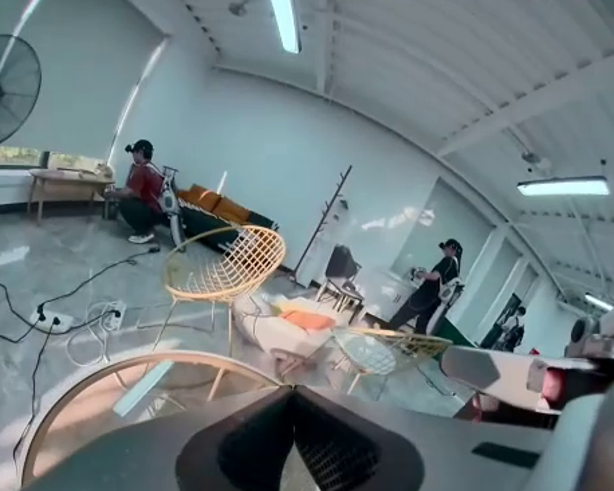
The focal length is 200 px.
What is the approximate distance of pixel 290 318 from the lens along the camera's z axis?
1.131 metres

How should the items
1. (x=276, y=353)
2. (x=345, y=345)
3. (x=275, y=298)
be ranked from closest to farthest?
(x=345, y=345) → (x=276, y=353) → (x=275, y=298)

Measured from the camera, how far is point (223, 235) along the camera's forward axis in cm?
255.0

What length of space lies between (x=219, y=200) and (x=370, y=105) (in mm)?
2686

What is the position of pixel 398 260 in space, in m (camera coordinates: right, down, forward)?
(1.490, 0.218, 3.176)

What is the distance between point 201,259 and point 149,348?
57.96 inches

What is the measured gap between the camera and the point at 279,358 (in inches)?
45.96

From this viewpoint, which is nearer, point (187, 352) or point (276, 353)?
point (187, 352)

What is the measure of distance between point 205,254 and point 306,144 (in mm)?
2168

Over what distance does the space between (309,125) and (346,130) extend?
1.859ft

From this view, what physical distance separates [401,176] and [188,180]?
134.11 inches

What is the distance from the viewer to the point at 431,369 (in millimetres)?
2189

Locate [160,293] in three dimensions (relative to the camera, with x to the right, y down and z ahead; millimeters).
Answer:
(-1050, 308, 1209)

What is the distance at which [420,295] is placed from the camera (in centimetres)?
257.8

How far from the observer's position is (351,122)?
116.98 inches

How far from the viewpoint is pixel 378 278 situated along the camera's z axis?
2.781 m

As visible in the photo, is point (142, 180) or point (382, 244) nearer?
point (142, 180)

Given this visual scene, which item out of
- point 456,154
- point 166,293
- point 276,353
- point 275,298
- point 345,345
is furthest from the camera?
point 456,154

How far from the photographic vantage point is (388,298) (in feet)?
9.031

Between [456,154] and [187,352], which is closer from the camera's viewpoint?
[187,352]

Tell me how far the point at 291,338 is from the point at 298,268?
1954 mm

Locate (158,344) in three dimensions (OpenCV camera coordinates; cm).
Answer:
(-77.2, 48.9, 81.1)

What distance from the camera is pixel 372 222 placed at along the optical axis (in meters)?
3.098
